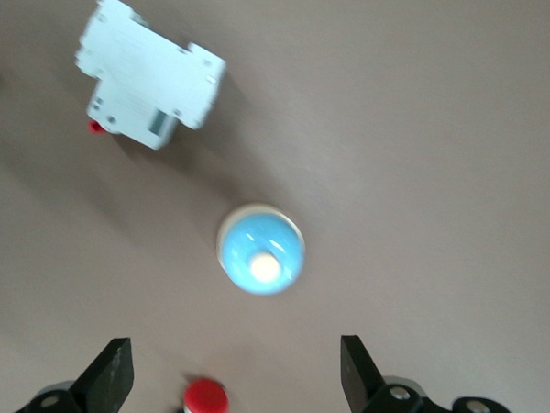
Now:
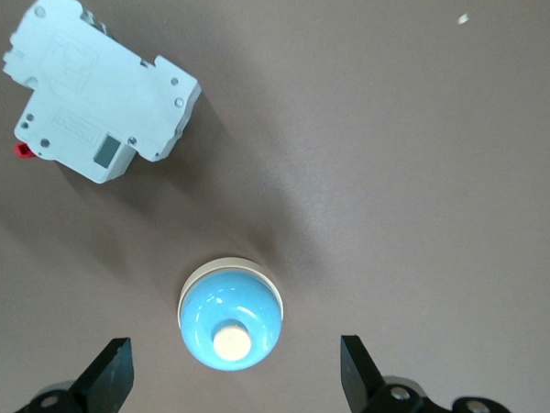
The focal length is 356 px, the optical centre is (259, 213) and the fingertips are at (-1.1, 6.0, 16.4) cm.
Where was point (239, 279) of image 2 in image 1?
[267, 220]
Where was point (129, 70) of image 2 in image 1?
[171, 57]
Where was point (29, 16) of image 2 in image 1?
[95, 22]
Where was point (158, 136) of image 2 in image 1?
[196, 107]
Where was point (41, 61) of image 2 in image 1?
[105, 56]
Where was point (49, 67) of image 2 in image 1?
[111, 60]
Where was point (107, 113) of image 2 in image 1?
[156, 92]
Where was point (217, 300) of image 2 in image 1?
[251, 236]
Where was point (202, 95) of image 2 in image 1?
[227, 73]
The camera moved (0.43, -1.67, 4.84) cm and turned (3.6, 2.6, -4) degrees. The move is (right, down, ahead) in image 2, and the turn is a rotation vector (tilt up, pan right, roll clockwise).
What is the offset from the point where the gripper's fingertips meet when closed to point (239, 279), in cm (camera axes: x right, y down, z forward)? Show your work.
In image 1: (267, 220)
Lens distortion: small
Corrected for the turn = (267, 220) rotated by (-3.6, -2.6, 4) degrees = (250, 242)
Disparity in y = 242 - 279 = -37 px
Pixels from centre = 242 - 213 = 29 px
Depth = (focal length · move down - pixels from centre · move ahead) / disparity = (356 · (-1.67) - 29 · 4.84) / (-37) = (-594.52 - 140.36) / (-37) = -734.88 / (-37) = 19.9 cm
Right of the camera = (x - centre x) · depth / focal length = (239 - 259) · 19.9 / 356 = -1.1 cm
Down from the camera = (y - centre y) · depth / focal length = (279 - 213) · 19.9 / 356 = 3.7 cm
From the fingertips = (right, down, depth) - fingertips = (-1.1, 3.7, 19.9) - (-1.1, 6.0, 16.4) = (0.0, -2.3, 3.5) cm
Between the fingers? no
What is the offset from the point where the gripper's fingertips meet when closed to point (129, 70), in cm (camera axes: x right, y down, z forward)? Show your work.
In image 1: (171, 57)
Lens distortion: small
Corrected for the turn = (171, 57) rotated by (-3.6, -2.6, 4) degrees = (166, 75)
Disparity in x = 166 - 129 = 37 px
Pixels from centre = 166 - 259 = -93 px
Depth = (focal length · move right - pixels from centre · move ahead) / disparity = (356 · 0.43 - (-93) · 4.84) / 37 = (153.08 - (-450.12)) / 37 = 603.2 / 37 = 16.3 cm
Right of the camera = (x - centre x) · depth / focal length = (129 - 259) · 16.3 / 356 = -6.0 cm
Down from the camera = (y - centre y) · depth / focal length = (70 - 213) · 16.3 / 356 = -6.5 cm
From the fingertips = (right, down, depth) - fingertips = (-6.0, -6.5, 16.3) - (-1.1, 6.0, 16.4) = (-4.9, -12.5, -0.1) cm
Between the fingers? no
